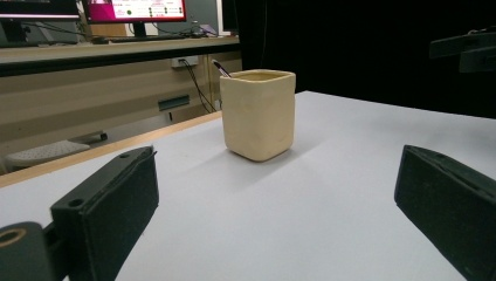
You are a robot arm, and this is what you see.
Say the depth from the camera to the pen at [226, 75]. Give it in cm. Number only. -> 33.4
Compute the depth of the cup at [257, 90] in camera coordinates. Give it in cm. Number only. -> 29.7
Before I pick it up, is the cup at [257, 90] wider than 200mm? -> No
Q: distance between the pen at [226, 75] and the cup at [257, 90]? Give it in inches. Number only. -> 2.4
